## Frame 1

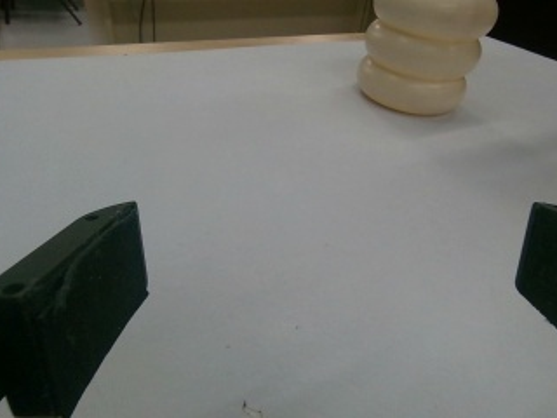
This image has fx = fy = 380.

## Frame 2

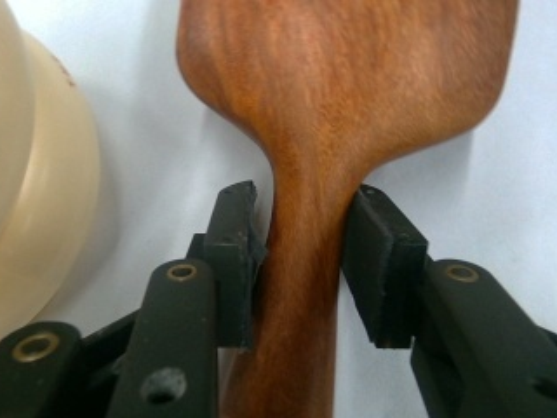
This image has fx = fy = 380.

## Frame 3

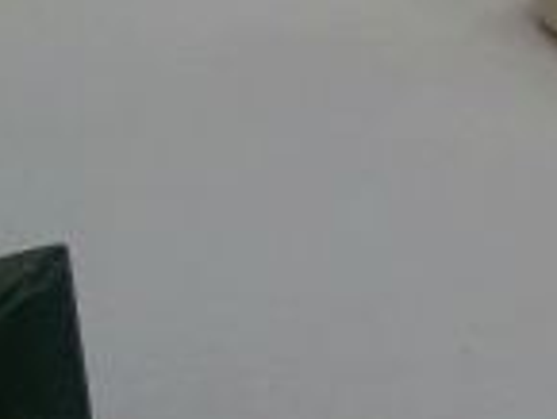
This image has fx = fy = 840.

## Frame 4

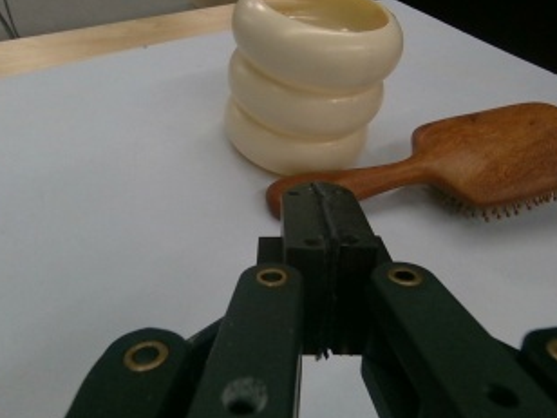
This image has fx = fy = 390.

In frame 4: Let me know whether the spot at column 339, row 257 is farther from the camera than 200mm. no
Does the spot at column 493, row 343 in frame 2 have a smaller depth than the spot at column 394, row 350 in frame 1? yes
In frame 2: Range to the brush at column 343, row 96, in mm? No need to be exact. around 86mm
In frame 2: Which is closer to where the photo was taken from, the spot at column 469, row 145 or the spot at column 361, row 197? the spot at column 361, row 197
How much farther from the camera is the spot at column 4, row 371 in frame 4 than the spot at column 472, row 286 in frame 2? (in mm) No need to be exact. 93mm
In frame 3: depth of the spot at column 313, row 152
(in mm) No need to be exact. around 272mm
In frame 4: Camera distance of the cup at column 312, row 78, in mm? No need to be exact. around 210mm
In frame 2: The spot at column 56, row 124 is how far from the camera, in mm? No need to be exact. around 88mm
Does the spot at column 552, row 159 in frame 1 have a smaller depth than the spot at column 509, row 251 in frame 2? no
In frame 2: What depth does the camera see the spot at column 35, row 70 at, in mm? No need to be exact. around 89mm
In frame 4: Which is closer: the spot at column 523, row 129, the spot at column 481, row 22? the spot at column 523, row 129
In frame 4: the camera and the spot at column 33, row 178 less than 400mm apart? yes
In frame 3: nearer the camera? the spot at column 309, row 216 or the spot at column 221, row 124 the spot at column 309, row 216
